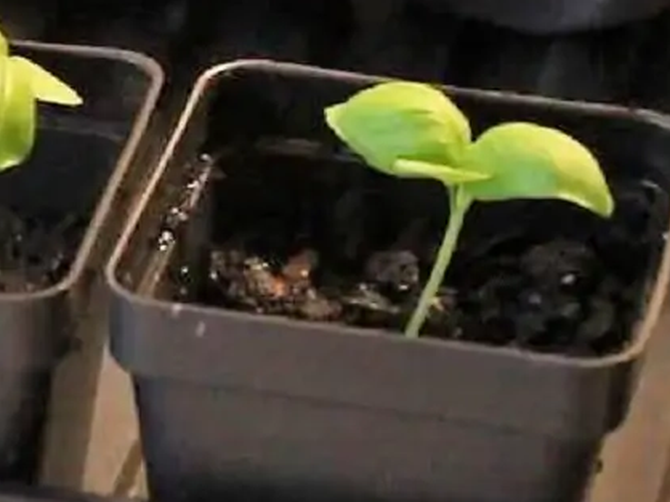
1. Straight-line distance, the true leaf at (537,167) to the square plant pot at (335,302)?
5.0 cm
